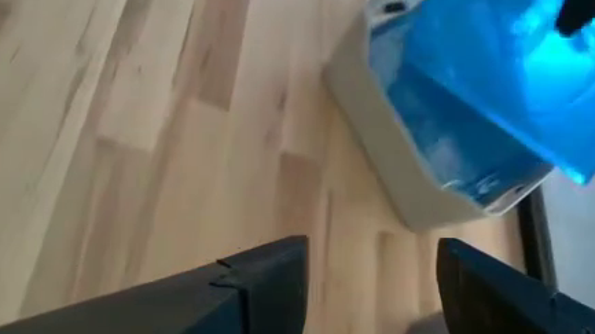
lens-to-pixel (592, 286) distance (centimetres): 176.6
lens-to-pixel (500, 76) distance (centimetres): 30.2
lens-to-pixel (587, 19) distance (centimetres): 26.0
lens-to-pixel (472, 127) distance (centimetres): 35.8
lens-to-pixel (245, 213) distance (centimetres): 30.9
